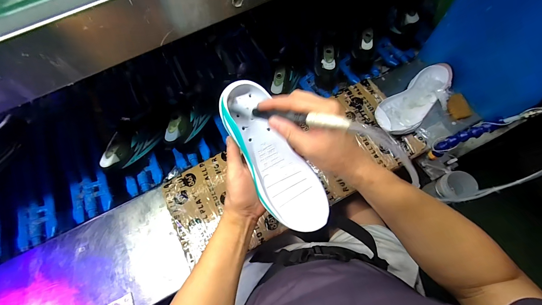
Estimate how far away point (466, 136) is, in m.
0.49
